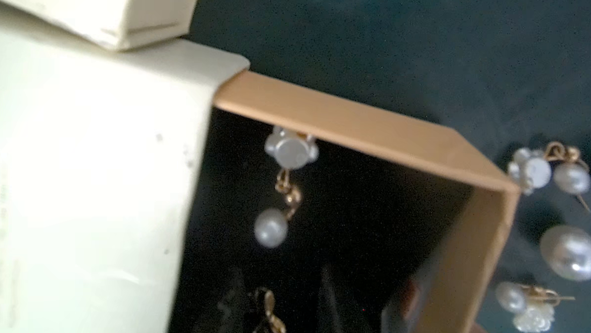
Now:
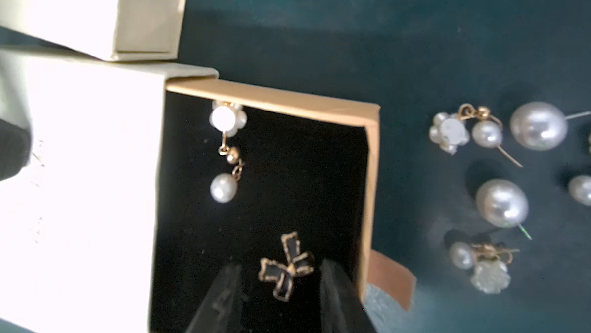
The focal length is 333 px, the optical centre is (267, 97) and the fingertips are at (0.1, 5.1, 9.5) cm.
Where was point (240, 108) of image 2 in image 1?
[312, 140]
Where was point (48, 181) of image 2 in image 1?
out of view
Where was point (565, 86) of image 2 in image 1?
out of view
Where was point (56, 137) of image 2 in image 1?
[11, 154]
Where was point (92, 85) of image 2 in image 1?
[85, 85]
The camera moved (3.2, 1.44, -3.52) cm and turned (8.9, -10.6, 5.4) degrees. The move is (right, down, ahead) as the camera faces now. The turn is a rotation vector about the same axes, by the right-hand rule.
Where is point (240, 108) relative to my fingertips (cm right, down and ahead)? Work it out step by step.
Same point in image 1: (312, 140)
Lens distortion: small
Without the rotation = (312, 140) rotated by (-8.9, 10.6, -5.4) degrees = (387, 190)
Shift in x = 387 − 240 = 147 px
Pixels from centre = 387 − 267 = 120 px
Depth = (focal length × move right − pixels from centre × move ahead) ÷ shift = (333 × 3.2 − 120 × (-3.52)) ÷ 147 = (1065.6 − (-422.4)) ÷ 147 = 1488 ÷ 147 = 10.1 cm
Right of the camera = (x − centre x) × depth ÷ focal length = (240 − 267) × 10.1 ÷ 333 = -0.8 cm
Down from the camera = (y − centre y) × depth ÷ focal length = (108 − 97) × 10.1 ÷ 333 = 0.3 cm
Offset = (right, down, depth) − fingertips = (-0.8, 0.3, 10.1) − (0.1, 5.1, 9.5) = (-0.9, -4.8, 0.6) cm
If I closed now, would that point be between the fingertips? no
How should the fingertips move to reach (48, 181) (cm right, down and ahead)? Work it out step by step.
Same point in image 1: out of view, so can't triangulate
Estimated depth ≈ 11.3 cm
Right of the camera ≈ -7.4 cm
Down from the camera ≈ 2.7 cm
Offset = (right, down, depth) − fingertips = (-7.4, 2.7, 11.3) − (0.1, 5.1, 9.5) = (-7.5, -2.4, 1.8) cm
If I closed now, would that point be between the fingertips? no
